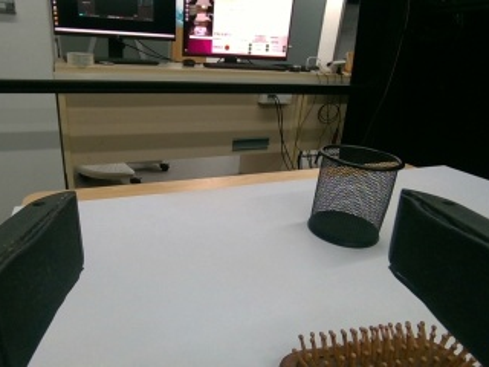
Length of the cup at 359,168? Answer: 12.6 cm
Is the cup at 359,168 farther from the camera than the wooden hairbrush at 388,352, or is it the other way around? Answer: the cup
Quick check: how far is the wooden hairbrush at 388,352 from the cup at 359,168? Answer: 18.9 cm
